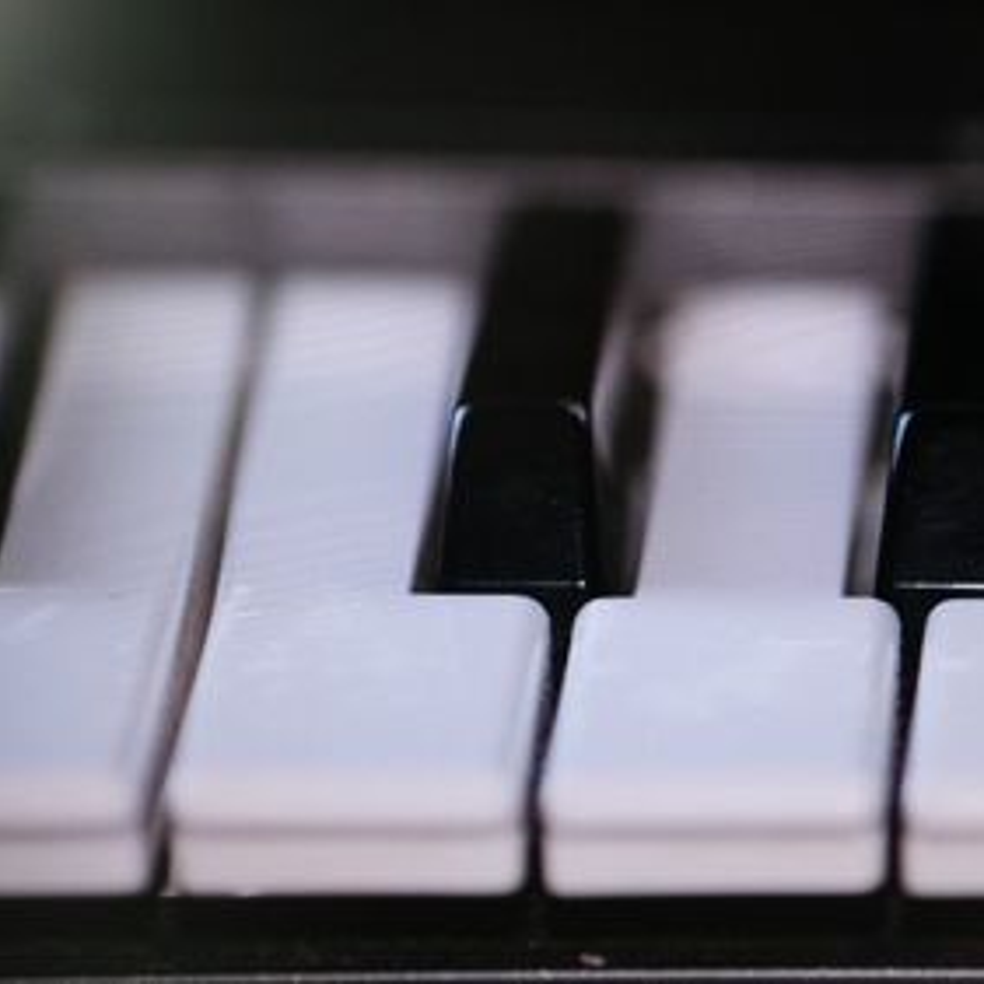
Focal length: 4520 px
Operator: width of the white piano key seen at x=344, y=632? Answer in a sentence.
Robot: Edge to edge, the white piano key seen at x=344, y=632 spans 2.1 centimeters.
